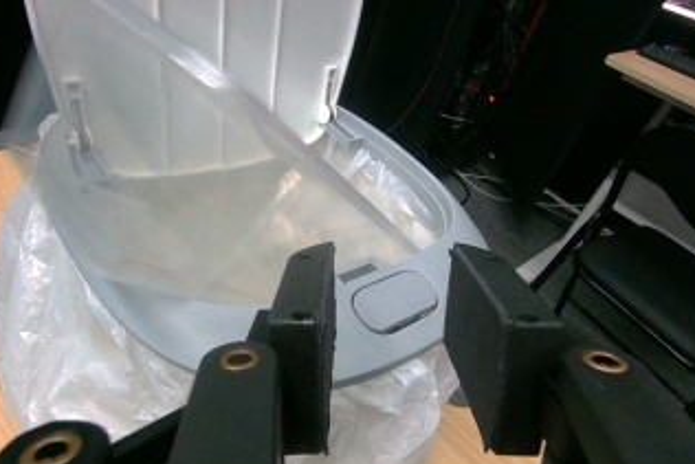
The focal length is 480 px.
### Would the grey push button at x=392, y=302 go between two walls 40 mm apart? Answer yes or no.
yes

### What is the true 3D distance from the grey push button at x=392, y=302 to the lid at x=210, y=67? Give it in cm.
Close to 15.1 cm.

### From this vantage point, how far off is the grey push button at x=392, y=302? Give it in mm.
Roughly 188 mm.

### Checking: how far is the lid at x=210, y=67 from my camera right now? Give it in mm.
Looks like 238 mm.

